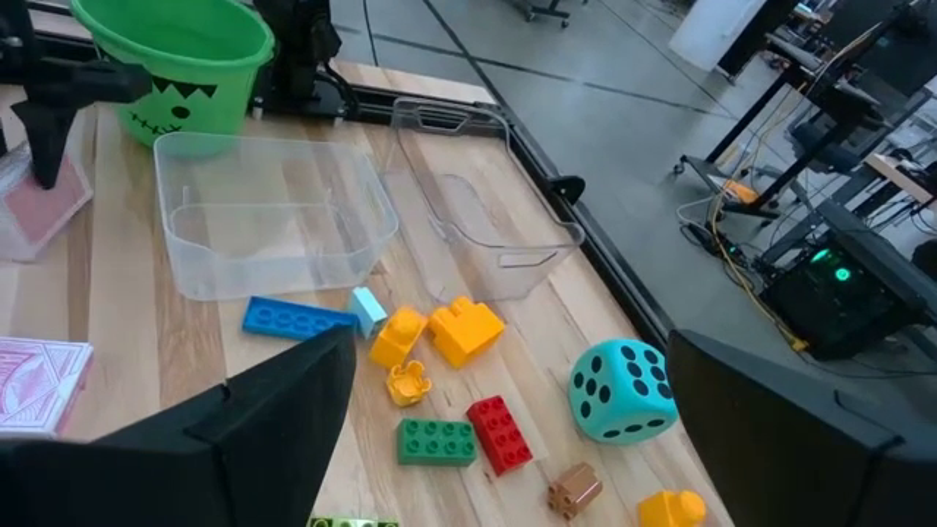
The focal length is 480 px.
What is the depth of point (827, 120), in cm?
333.0
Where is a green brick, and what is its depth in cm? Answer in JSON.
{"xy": [434, 441], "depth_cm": 39.5}
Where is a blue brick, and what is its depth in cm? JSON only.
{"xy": [366, 308], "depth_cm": 44.9}
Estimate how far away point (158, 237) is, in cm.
44.4
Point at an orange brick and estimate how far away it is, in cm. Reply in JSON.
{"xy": [466, 328], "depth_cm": 48.2}
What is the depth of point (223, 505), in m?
0.06
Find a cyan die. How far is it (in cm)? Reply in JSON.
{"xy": [622, 404], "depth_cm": 44.5}
